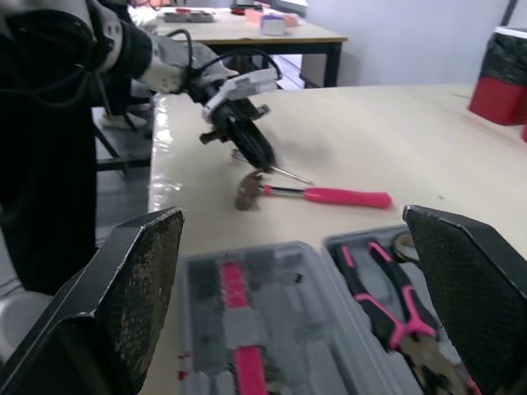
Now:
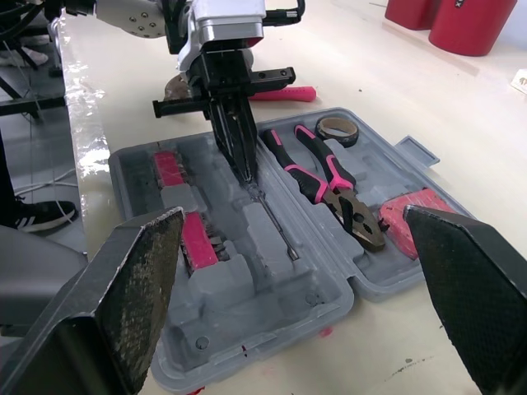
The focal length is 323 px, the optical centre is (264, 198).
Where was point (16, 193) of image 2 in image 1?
[97, 242]
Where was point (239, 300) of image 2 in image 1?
out of view
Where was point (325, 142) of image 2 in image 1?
[402, 267]
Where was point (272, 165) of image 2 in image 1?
[342, 292]
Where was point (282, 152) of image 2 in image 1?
[353, 276]
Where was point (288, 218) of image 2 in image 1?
[357, 369]
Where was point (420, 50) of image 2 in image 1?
[511, 150]
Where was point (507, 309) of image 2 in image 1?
on the gripper
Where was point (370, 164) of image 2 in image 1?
hidden
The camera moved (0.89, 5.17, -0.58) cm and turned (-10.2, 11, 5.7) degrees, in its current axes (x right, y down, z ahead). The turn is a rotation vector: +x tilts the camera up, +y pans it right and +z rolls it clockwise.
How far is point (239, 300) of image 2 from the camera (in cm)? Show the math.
Same point in image 1: out of view, so can't triangulate
Depth ≈ 19.5 cm
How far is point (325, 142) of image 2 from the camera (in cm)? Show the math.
Same point in image 1: (402, 267)
Lens distortion: small
Without the rotation = (402, 267) rotated by (10.2, -11, -5.7) degrees = (335, 196)
Disparity in y = 196 - 142 = 54 px
Pixels from centre = 196 - 198 = -2 px
Depth = (focal length · move down - pixels from centre · move ahead) / disparity = (323 · 5.17 - (-2) · (-0.58)) / 54 = (1669.91 - 1.16) / 54 = 1668.75 / 54 = 30.9 cm
